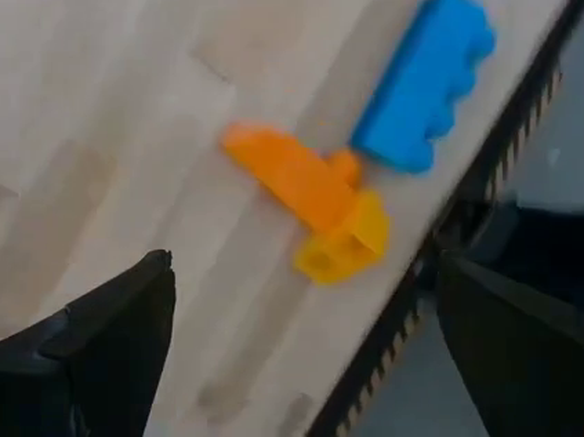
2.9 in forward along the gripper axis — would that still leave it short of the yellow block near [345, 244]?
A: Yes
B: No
A
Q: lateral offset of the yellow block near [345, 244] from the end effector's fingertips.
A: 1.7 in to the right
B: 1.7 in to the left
A
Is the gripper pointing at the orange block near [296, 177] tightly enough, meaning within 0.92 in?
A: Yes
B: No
B
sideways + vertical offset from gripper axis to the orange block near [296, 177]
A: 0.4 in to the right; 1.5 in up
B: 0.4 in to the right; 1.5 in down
B
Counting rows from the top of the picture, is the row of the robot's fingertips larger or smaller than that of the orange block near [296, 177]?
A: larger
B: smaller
A
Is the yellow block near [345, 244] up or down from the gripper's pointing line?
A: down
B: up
A
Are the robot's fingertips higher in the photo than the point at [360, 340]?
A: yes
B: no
A
